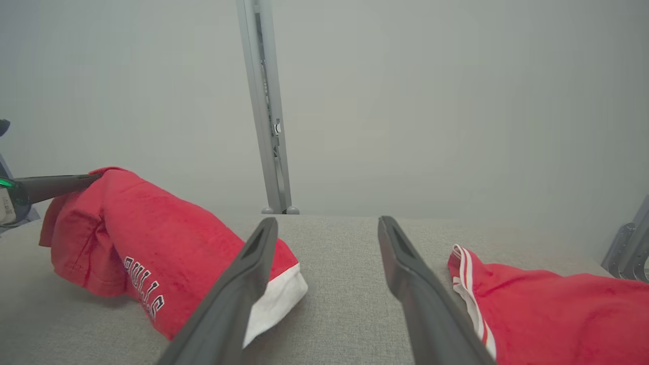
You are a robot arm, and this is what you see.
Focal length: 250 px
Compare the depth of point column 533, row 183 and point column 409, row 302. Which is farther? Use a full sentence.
Checking point column 533, row 183 against point column 409, row 302, the farther from the camera turns out to be point column 533, row 183.

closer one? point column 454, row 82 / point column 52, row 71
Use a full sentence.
In the depth comparison of point column 454, row 82 and point column 52, row 71, the closer one is point column 454, row 82.

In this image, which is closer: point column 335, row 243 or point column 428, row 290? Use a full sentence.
Depth-wise, of point column 335, row 243 and point column 428, row 290, the nearer is point column 428, row 290.

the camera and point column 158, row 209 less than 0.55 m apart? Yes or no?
yes

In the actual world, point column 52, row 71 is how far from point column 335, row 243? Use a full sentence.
From point column 52, row 71 to point column 335, row 243 it is 0.933 m.

